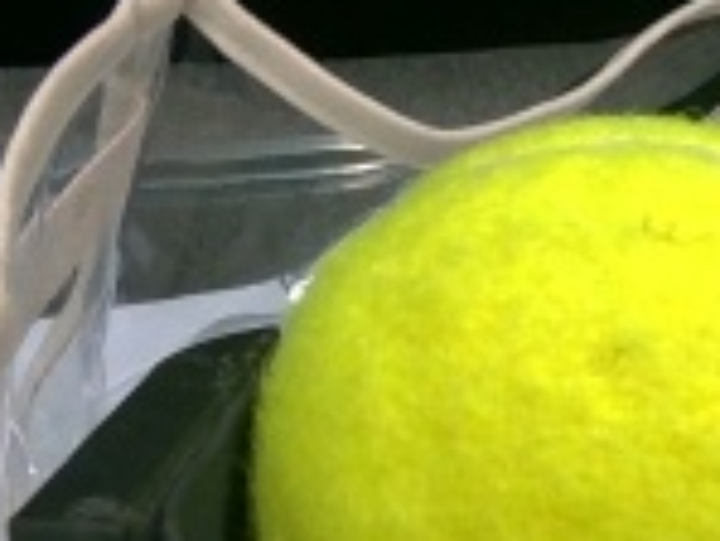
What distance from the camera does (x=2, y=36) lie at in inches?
48.51

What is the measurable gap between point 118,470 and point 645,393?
0.121ft

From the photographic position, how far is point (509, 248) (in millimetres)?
78

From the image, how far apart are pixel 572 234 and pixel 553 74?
1.266 m

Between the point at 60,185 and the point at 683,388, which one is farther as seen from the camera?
the point at 60,185

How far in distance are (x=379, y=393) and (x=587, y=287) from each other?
0.055ft

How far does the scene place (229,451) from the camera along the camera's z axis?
83 millimetres

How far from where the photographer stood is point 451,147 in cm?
22.5

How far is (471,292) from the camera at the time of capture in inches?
3.01

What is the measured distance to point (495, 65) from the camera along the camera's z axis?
4.261 ft

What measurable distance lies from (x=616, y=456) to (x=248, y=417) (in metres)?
0.032

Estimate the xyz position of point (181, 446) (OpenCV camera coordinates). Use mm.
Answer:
(-13, 13, 79)

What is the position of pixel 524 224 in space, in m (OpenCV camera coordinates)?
(0.013, -0.003, 0.079)

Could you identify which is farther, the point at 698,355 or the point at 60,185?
the point at 60,185

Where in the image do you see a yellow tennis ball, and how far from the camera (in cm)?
(640, 509), 6.7 cm

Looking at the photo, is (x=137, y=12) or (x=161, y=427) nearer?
(x=161, y=427)

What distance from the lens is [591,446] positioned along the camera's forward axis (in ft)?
0.226

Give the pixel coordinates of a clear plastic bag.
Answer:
(118, 171)

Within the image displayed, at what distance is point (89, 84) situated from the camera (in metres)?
0.210
